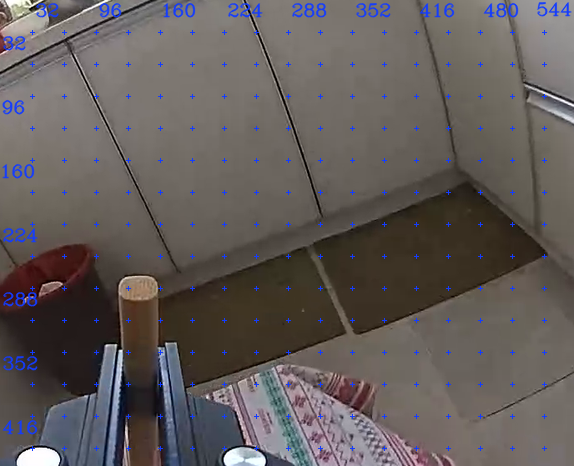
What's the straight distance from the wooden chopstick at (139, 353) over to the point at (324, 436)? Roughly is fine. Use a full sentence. The Euclidean distance from the wooden chopstick at (139, 353) to the point at (324, 436) measures 0.51 meters.
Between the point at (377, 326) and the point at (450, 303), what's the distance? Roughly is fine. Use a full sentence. A straight line from the point at (377, 326) to the point at (450, 303) would be 0.16 meters long.
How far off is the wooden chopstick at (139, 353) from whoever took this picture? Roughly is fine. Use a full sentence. In this image, the depth of the wooden chopstick at (139, 353) is roughly 0.10 meters.
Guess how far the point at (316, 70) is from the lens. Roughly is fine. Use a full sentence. The camera sees the point at (316, 70) at a depth of 1.15 meters.
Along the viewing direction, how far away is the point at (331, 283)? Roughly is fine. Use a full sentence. From the lens, the point at (331, 283) is about 1.24 meters away.
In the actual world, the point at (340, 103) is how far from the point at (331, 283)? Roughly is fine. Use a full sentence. Measured point to point, the point at (340, 103) and the point at (331, 283) are 0.42 meters apart.
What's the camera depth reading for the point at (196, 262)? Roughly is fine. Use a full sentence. The point at (196, 262) has a depth from the camera of 1.32 meters.
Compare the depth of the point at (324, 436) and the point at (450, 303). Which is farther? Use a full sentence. Seen from the camera, of the point at (324, 436) and the point at (450, 303) the further one is the point at (450, 303).
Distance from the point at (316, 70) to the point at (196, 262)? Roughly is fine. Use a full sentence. From the point at (196, 262) to the point at (316, 70) it is 0.57 meters.
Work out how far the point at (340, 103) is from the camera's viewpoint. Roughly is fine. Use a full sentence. From the viewpoint of this photo, the point at (340, 103) is 1.20 meters away.
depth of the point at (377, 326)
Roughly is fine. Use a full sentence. The distance between the lens and the point at (377, 326) is 1.07 meters.
